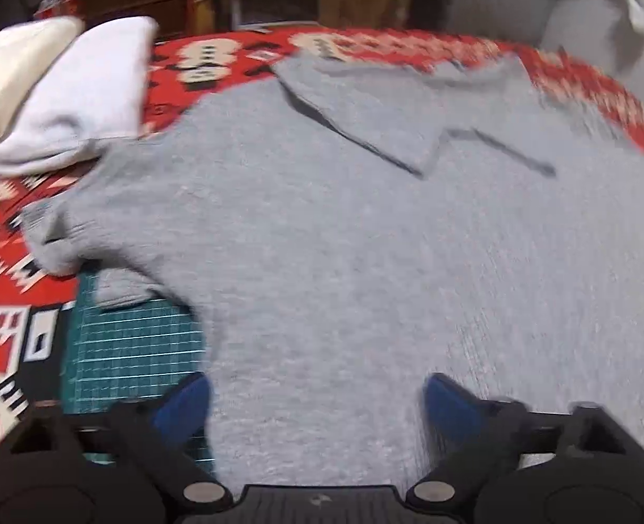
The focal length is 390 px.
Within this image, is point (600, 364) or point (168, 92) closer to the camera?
point (600, 364)

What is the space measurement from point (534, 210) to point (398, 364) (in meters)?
0.159

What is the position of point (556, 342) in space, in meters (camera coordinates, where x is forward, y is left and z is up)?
(0.182, -0.127, -0.041)

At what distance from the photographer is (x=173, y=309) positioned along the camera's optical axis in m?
0.185

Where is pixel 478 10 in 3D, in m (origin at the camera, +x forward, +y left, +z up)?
(1.357, -0.679, 1.115)

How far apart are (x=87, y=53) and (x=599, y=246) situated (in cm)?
50.0

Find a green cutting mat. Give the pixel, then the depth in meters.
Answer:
[132, 342], 0.172 meters

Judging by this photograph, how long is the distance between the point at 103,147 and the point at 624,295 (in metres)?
0.380

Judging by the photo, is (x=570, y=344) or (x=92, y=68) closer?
(x=570, y=344)

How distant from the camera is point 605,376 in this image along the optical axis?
0.169m

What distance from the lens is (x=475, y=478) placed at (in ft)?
0.214

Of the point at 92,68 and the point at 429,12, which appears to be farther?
the point at 429,12

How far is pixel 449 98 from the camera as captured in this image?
0.317 metres

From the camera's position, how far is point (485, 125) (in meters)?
0.301

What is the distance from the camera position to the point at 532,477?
5.8cm

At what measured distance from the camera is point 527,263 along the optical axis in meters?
0.213

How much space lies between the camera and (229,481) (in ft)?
0.447

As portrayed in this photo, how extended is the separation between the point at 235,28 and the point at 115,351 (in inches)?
73.97
